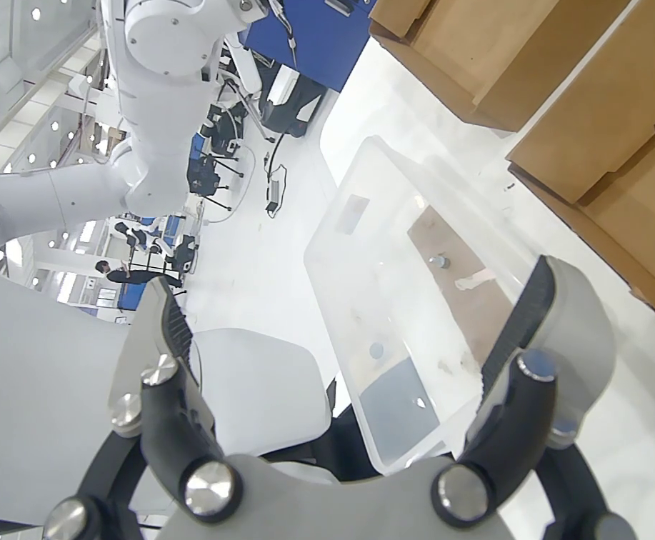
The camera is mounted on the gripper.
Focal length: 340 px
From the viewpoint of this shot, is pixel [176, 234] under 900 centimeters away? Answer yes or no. yes
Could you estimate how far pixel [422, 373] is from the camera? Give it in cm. Measured from the camera, pixel [422, 373] is 38.5 centimeters away.
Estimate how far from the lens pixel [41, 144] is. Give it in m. The range from the camera to pixel [41, 144] is 4.780 meters.
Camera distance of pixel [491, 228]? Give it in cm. The camera is separated from pixel [491, 228] by 34.2 centimeters.
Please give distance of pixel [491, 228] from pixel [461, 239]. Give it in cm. Pixel [461, 239] lies at a distance from pixel [491, 228] of about 3.4 centimeters.
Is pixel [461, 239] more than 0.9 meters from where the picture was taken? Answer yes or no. no
